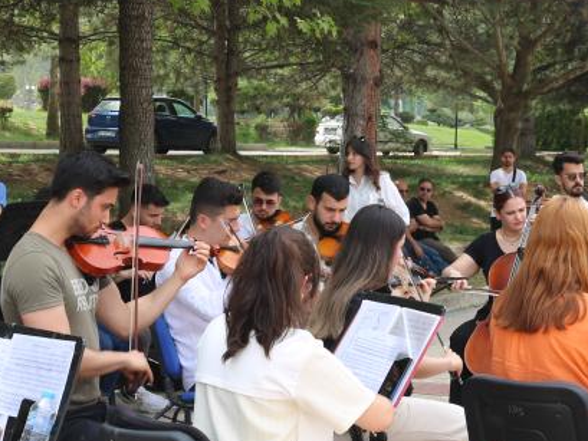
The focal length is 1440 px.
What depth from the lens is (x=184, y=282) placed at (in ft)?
19.9

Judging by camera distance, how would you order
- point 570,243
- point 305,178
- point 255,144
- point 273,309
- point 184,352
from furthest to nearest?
point 255,144 > point 305,178 > point 184,352 > point 570,243 > point 273,309

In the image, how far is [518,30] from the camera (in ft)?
70.1

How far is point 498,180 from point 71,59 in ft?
23.9

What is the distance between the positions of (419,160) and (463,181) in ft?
23.4

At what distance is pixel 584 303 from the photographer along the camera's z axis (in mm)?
5338

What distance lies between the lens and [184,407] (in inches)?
279

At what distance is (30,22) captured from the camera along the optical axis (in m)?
18.4

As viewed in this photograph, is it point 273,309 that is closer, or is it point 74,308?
point 273,309

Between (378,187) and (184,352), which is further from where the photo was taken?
(378,187)

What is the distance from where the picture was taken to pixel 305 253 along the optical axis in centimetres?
462

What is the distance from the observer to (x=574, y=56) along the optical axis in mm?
24390

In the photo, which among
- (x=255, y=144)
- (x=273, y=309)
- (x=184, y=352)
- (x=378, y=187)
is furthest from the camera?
(x=255, y=144)

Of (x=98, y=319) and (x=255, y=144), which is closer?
(x=98, y=319)

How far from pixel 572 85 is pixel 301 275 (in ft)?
71.8

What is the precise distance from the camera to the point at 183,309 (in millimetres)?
7282

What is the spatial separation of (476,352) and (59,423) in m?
2.20

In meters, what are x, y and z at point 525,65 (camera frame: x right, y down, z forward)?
(3.98, -2.66, 24.71)

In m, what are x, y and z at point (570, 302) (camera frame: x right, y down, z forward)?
(1.03, 0.30, 5.32)

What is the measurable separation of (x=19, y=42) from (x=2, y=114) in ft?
107

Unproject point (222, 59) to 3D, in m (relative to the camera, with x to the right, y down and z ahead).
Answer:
(-1.29, -2.89, 26.04)

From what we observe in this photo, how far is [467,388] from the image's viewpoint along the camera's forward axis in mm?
5190

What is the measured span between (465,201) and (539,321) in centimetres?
2193
